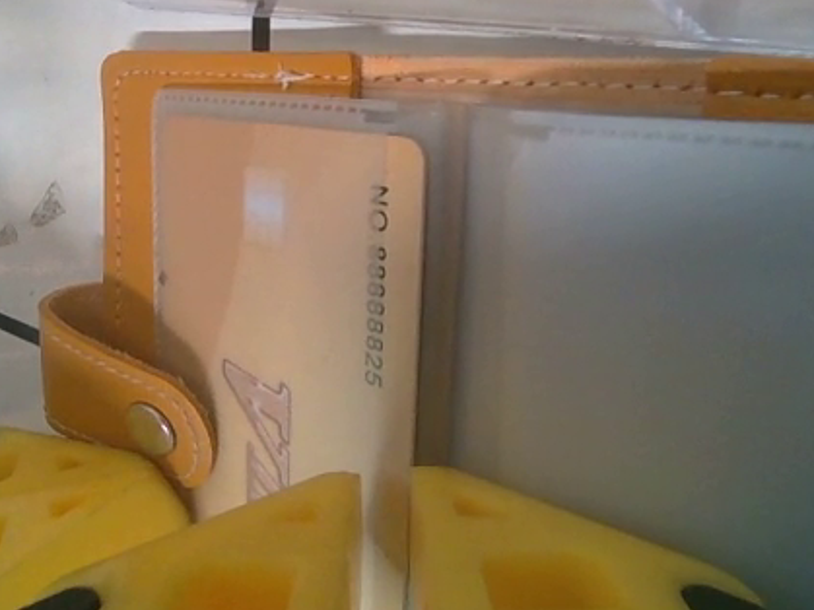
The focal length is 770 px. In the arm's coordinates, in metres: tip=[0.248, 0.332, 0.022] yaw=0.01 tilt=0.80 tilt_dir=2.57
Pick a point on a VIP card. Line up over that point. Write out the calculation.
VIP card: at (294, 267)
Spot straight below the gripper: (390, 507)
Gap right in the picture ≈ -0.015 m
Gap up in the picture ≈ 0.028 m
Picture right, in the arm's axes = (cos(yaw), sin(yaw)) = (cos(0.01), sin(0.01)) = (1.000, 0.010)
Picture up, in the arm's axes = (-sin(yaw), cos(yaw)) = (-0.010, 1.000)
Move = gap right × picture right + gap up × picture up = -0.015 × (1.000, 0.010) + 0.028 × (-0.010, 1.000) = (-0.015, 0.028) m
New position = tip + move = (0.248, 0.332) + (-0.015, 0.028) = (0.233, 0.360) m
Distance to move = √((-0.015)² + 0.028²) = 0.032 m
Lined up before moving (within 0.02 m)? 0.032 ≥ 0.02, so no
